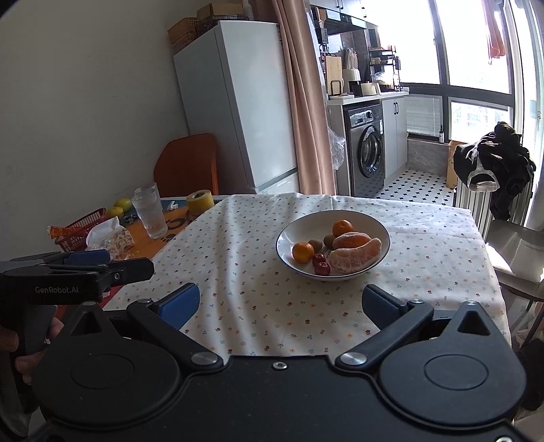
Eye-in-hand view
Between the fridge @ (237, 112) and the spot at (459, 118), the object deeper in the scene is the spot at (459, 118).
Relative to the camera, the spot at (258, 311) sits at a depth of 38 cm.
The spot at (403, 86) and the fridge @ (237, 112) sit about 226 cm from each other.
